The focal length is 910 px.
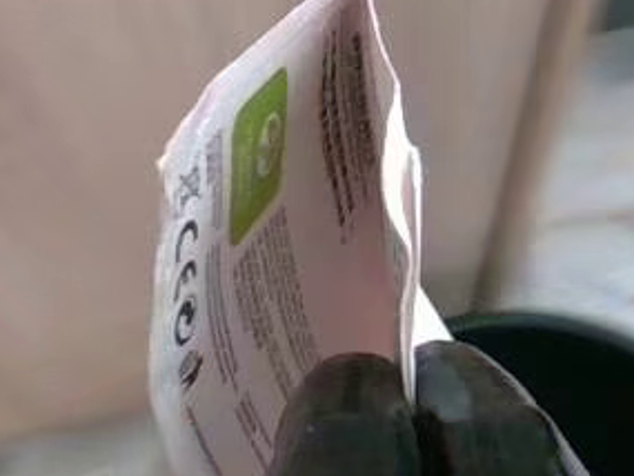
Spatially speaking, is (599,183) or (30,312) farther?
(599,183)

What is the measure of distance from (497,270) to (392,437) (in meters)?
0.561

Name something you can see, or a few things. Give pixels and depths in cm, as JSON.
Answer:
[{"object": "white printed packet", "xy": [279, 207], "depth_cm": 14.6}]

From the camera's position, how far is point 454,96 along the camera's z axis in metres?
0.442

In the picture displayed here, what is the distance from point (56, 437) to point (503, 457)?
77.6 cm

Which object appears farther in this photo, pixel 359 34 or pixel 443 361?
pixel 359 34

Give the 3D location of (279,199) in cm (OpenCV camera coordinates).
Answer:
(-0.6, -0.6, 14.6)

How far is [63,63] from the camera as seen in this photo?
14.19 inches

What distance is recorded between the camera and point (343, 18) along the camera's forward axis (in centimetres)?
13.3

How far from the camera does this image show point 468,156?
0.497 metres

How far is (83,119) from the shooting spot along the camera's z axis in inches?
15.53

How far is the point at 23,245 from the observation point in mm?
475

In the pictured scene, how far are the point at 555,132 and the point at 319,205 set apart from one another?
0.366 metres

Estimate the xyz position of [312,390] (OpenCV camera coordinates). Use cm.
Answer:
(0.0, 1.4, 8.3)

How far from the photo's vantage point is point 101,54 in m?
0.361

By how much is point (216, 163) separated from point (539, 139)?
348mm

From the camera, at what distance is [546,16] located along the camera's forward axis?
1.319 ft
